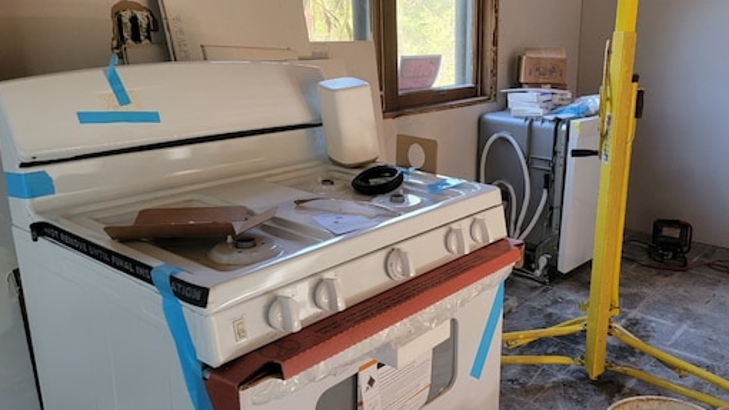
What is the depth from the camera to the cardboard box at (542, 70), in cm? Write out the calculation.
Opposite edges: (517, 69), (566, 69)
Real span parallel to the image plane ≈ 30.6 cm
Span in the image = 566 − 517 = 49 px
Focal length ≈ 610 px
Depth = focal length × real span ÷ span in the image = 610 × 30.6 ÷ 49 = 380.9 cm
